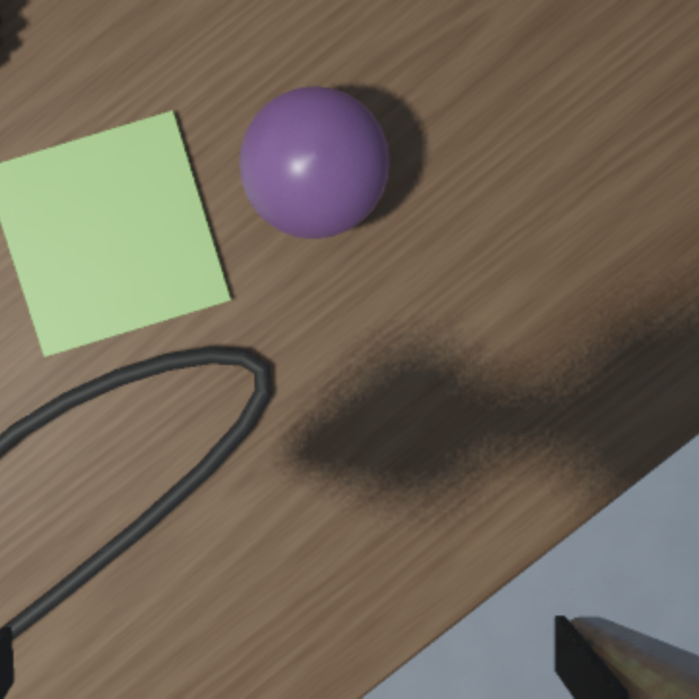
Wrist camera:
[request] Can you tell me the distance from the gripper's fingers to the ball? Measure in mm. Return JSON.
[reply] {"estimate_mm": 127}
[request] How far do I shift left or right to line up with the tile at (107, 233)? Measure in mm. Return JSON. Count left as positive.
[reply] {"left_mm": 53}
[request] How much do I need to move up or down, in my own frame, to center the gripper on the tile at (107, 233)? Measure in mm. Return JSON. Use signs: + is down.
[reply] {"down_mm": -78}
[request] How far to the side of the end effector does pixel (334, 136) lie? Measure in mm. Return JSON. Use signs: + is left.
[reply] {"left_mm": -14}
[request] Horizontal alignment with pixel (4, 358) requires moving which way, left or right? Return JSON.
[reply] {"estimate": "left"}
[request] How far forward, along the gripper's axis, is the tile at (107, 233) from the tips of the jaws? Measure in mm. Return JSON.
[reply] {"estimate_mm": 121}
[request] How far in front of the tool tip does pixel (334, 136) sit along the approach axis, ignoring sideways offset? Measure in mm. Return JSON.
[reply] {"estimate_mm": 84}
